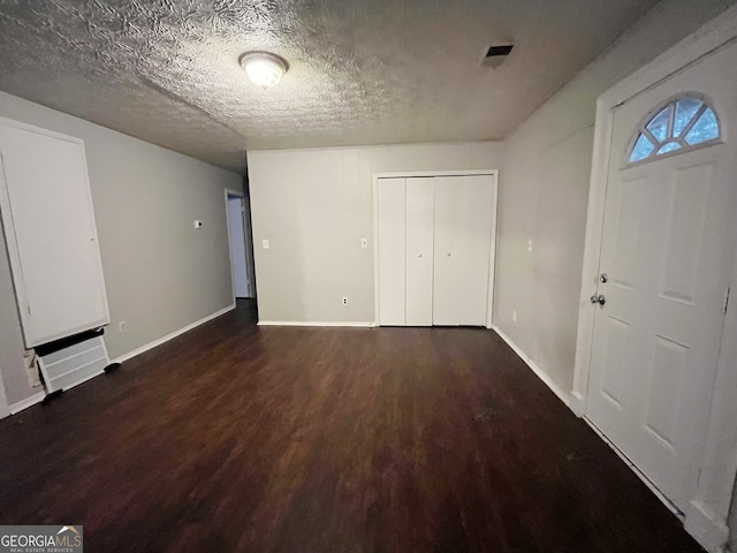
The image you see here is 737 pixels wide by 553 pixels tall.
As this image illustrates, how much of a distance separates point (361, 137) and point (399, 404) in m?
2.92

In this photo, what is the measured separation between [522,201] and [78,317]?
4.42 m

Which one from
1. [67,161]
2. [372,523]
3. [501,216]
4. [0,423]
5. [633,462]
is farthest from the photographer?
[501,216]

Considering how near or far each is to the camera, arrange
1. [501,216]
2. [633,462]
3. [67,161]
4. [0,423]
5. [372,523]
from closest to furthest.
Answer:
[372,523] < [633,462] < [0,423] < [67,161] < [501,216]

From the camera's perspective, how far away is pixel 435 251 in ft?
12.2

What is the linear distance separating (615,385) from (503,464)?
830 millimetres

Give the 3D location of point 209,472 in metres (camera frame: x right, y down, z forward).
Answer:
(-0.89, 1.09, 1.56)

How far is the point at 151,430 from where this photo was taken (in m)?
1.92

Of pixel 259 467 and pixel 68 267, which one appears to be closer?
pixel 259 467

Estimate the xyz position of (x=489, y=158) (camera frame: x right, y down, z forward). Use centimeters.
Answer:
(152, -148, 351)

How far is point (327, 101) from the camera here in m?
2.42

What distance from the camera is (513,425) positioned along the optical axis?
1.90 metres

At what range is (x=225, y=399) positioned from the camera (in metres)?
2.27

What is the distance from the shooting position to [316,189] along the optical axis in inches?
149

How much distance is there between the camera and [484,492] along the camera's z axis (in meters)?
1.41

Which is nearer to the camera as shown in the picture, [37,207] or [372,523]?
[372,523]

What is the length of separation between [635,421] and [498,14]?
2.26 metres

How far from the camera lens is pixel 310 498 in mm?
1401

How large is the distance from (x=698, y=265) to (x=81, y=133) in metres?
4.49

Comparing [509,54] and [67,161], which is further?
[67,161]

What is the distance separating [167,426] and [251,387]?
623 millimetres

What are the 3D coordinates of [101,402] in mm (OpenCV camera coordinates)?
(-2151, 1017, 2260)

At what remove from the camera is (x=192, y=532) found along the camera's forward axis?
1244mm
